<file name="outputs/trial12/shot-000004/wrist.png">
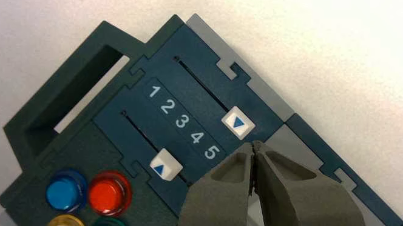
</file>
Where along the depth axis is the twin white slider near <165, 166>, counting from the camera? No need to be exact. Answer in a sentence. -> The distance between the lens and the twin white slider near <165, 166> is 167 mm.
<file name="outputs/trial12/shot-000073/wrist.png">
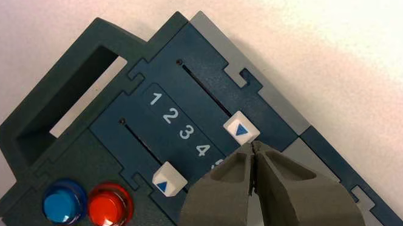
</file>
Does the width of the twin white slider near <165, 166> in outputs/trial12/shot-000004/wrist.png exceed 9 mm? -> yes
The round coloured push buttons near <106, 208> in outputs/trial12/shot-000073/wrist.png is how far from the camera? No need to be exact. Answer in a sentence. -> The estimated depth of the round coloured push buttons near <106, 208> in outputs/trial12/shot-000073/wrist.png from the camera is 166 mm.
